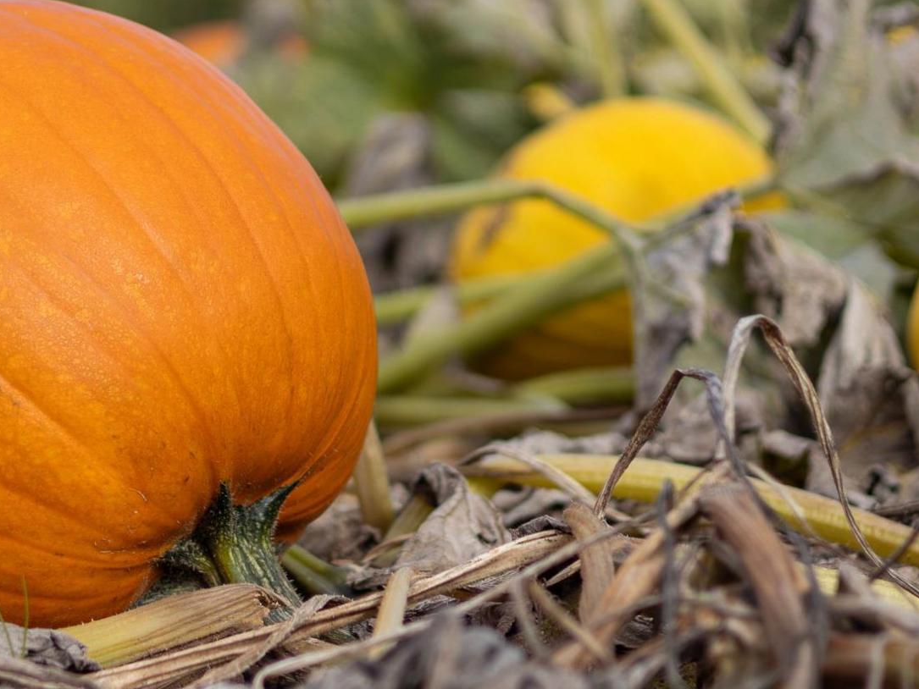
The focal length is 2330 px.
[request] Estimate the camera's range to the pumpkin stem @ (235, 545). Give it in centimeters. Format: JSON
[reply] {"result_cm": 90.5}
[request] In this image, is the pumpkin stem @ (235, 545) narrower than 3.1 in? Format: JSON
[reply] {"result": true}
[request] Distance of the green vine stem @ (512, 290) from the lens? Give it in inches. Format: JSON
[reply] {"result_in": 47.9}
